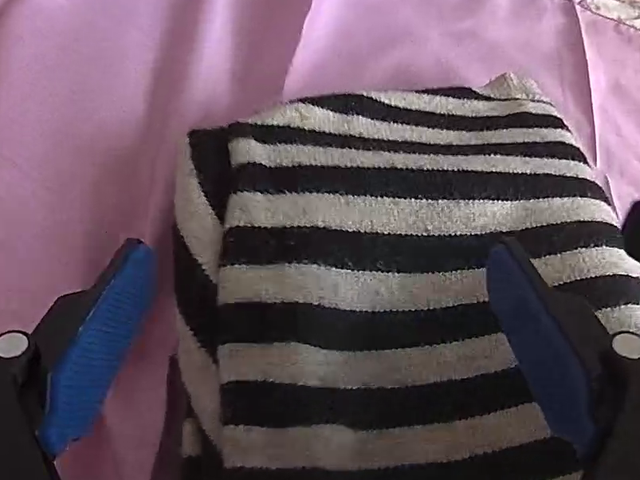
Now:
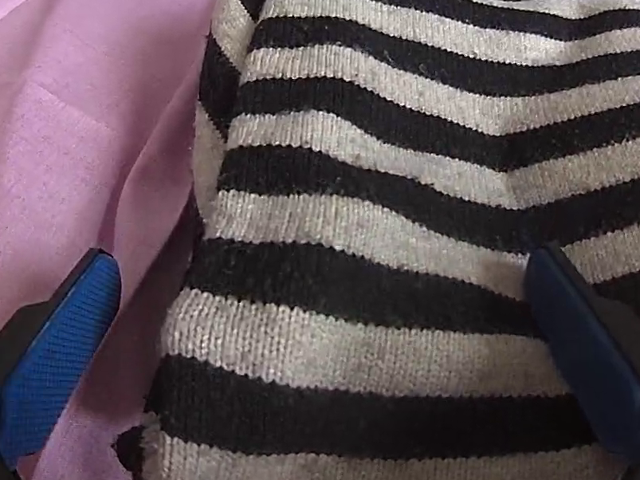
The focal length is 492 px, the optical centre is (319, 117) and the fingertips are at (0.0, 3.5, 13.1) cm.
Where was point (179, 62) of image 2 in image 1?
[132, 193]
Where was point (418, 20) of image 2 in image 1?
[373, 208]
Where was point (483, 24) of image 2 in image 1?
[435, 196]
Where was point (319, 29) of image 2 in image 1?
[284, 243]
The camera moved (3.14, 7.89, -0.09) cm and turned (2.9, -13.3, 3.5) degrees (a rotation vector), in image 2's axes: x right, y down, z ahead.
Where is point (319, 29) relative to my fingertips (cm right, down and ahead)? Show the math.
In image 1: (284, 243)
Lens distortion: small
Without the rotation = (284, 243) rotated by (-2.9, 13.3, -3.5) degrees = (408, 270)
Disparity in y = 270 - 29 = 241 px
Pixels from centre = 270 - 117 = 153 px
Depth = (focal length · move down - pixels from centre · move ahead) / disparity = (492 · 7.89 - 153 · (-0.09)) / 241 = (3881.88 - (-13.77)) / 241 = 3895.65 / 241 = 16.2 cm
Right of the camera = (x - centre x) · depth / focal length = (319 - 319) · 16.2 / 492 = 0.0 cm
Down from the camera = (y - centre y) · depth / focal length = (29 - 117) · 16.2 / 492 = -2.9 cm
Offset = (right, down, depth) - fingertips = (0.0, -2.9, 16.2) - (0.0, 3.5, 13.1) = (0.0, -6.4, 3.1) cm
Between the fingers? no
